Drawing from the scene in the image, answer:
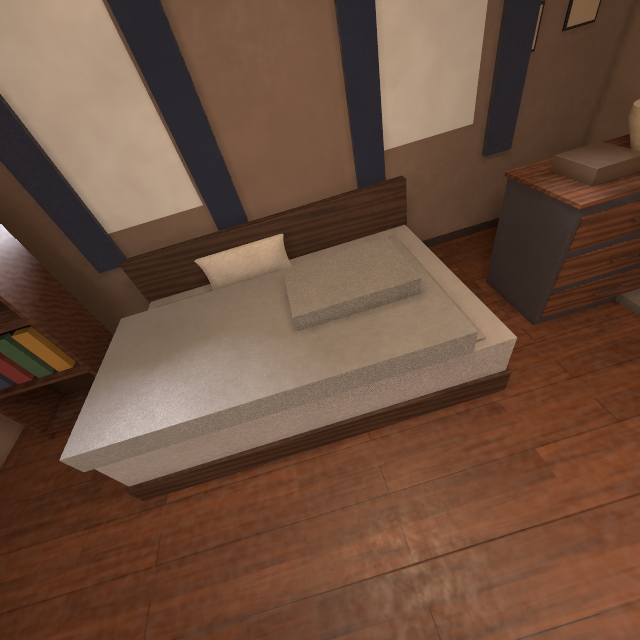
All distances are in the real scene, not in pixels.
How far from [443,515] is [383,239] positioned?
1.434m

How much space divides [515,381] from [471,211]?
168.3 cm

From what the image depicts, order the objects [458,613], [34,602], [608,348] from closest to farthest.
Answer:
[458,613]
[34,602]
[608,348]

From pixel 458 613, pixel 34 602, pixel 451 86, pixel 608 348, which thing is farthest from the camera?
pixel 451 86

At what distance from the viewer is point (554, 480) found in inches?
54.23

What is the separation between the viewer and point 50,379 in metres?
1.835

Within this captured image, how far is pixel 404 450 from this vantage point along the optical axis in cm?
160.8

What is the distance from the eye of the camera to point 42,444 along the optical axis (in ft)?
7.085

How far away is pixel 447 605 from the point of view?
3.833 ft

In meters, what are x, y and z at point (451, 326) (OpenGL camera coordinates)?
(0.580, -0.029, -1.322)

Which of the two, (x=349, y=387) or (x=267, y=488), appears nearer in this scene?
(x=349, y=387)

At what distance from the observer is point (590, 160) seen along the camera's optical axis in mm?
1518

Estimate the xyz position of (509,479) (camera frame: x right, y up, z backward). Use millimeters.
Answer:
(896, -754, -1417)

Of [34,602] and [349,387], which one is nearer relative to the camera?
[349,387]

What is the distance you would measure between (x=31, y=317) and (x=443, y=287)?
2.225 metres

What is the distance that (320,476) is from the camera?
5.265ft

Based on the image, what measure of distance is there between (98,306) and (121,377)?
1.430m

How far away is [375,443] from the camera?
5.468 feet

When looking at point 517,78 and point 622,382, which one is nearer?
point 622,382

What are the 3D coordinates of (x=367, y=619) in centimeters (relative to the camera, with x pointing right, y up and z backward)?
(18.8, -118.7, -118.7)

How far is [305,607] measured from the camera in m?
1.250

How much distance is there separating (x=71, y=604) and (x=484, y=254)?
11.390 ft

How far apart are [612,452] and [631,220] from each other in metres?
1.169
